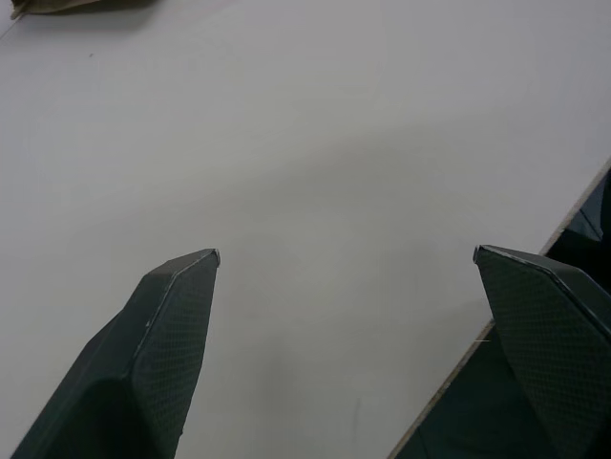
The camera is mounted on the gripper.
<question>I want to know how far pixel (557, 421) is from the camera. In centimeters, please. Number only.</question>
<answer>6.7</answer>
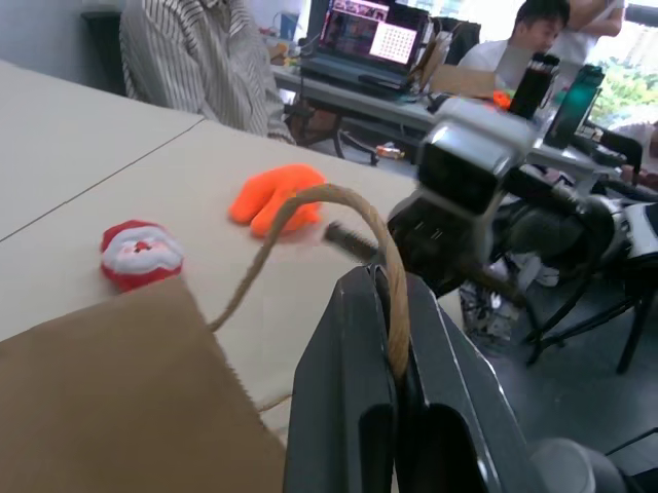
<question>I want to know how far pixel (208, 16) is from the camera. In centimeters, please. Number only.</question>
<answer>93.7</answer>
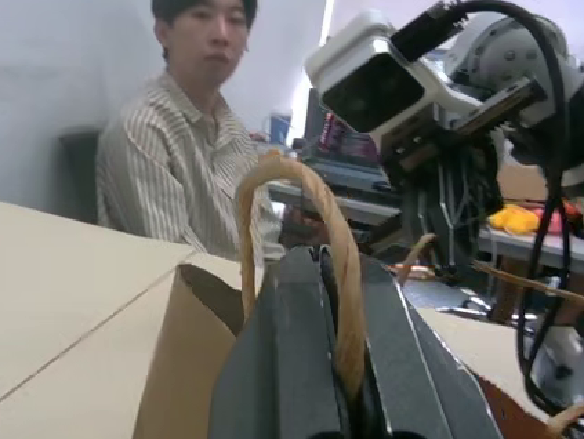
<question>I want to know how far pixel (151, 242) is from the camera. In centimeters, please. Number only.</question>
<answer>74.5</answer>
